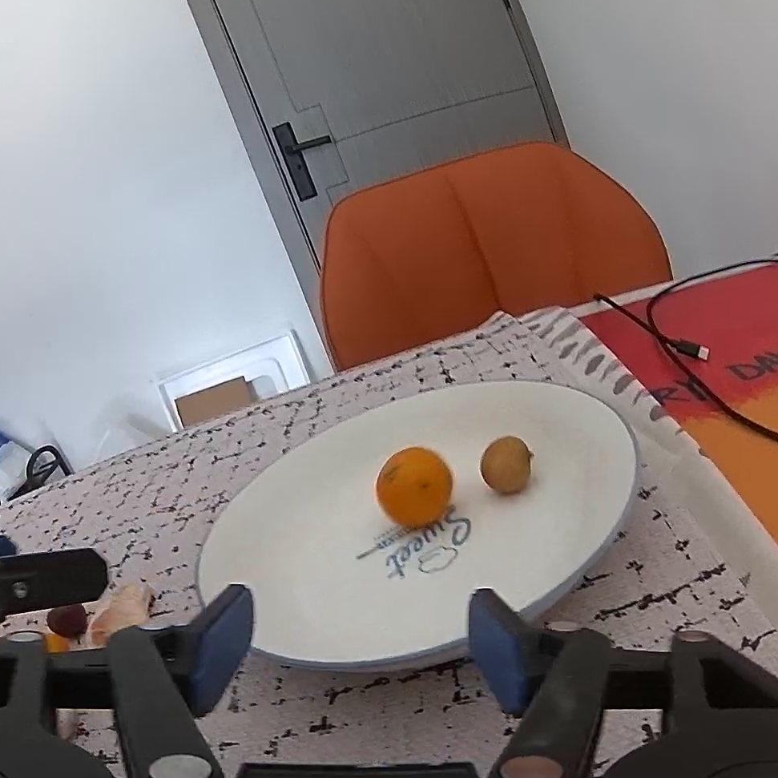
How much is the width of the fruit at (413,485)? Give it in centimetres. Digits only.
3.7
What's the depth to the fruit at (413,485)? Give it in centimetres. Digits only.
27.8
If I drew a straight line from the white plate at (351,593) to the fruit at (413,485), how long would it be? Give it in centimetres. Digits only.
5.8
